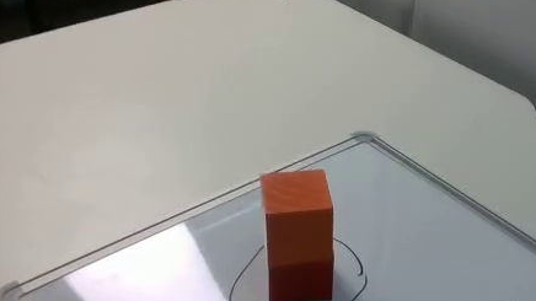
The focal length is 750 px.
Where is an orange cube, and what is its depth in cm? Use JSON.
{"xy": [295, 198], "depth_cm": 54.4}
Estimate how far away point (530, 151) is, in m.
0.826
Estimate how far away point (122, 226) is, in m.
0.665
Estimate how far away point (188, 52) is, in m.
0.944
